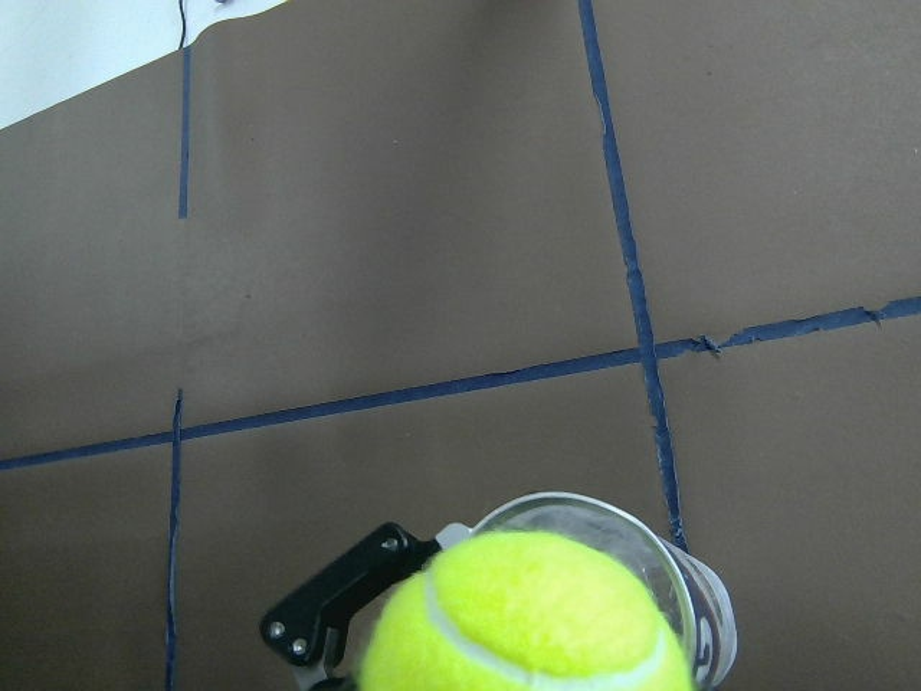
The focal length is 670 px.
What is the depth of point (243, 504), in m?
0.534
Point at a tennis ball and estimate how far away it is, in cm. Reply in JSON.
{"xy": [513, 611], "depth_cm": 12.8}
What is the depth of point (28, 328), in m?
0.687
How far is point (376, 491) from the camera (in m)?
0.491
